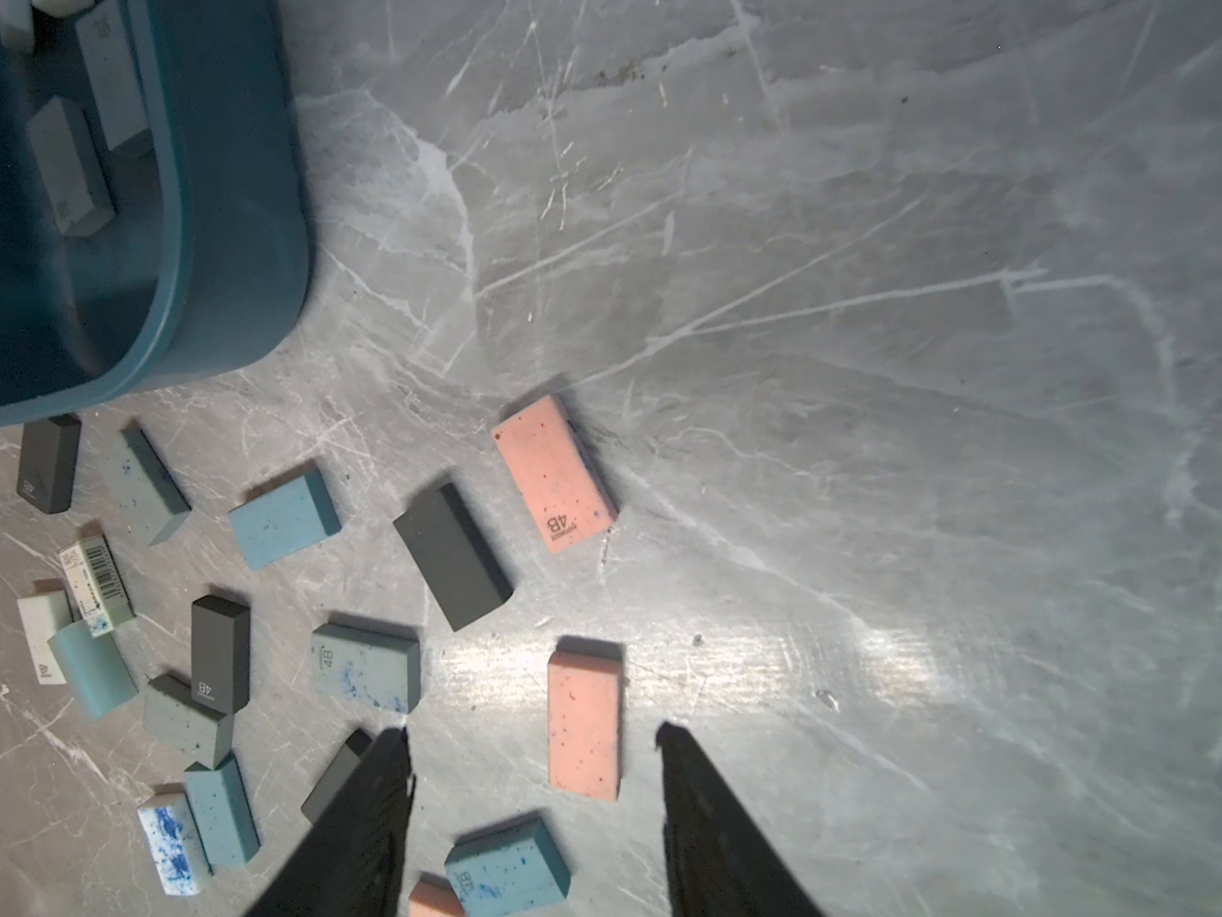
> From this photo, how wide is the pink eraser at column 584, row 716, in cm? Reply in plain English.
From the image, the width of the pink eraser at column 584, row 716 is estimated at 2.6 centimetres.
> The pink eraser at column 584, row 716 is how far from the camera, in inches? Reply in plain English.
The pink eraser at column 584, row 716 appears at a camera distance of 7.1 inches.
